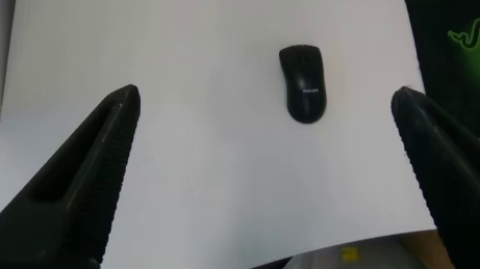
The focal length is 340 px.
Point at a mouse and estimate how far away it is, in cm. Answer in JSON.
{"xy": [301, 59], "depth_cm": 46.1}
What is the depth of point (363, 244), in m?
0.440
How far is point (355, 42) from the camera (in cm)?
50.5
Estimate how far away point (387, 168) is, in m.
0.458
